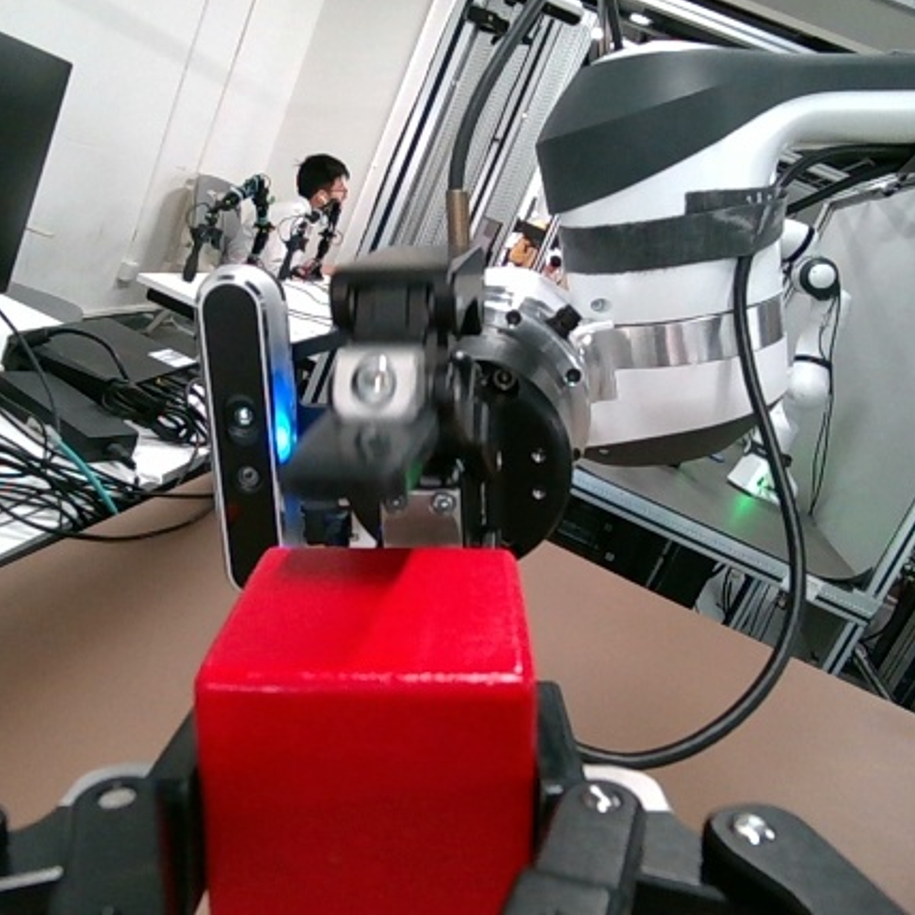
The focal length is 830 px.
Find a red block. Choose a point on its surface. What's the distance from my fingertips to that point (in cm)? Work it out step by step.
Where the fingertips would meet: at (381, 725), depth: about 16.4 cm
Red block: at (367, 681), depth: about 11.2 cm
Forward = object depth - fingertip depth = 11.2 - 16.4 = -5.2 cm
Right of the fingertips: about 0.1 cm
Down from the fingertips: about -2.6 cm
Distance = sqrt(forward^2 + right^2 + down^2) = sqrt((-5.2)^2 + 0.1^2 + (-2.6)^2) = 5.8 cm
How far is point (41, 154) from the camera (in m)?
1.065
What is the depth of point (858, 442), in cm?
231.4
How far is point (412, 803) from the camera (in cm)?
11.3
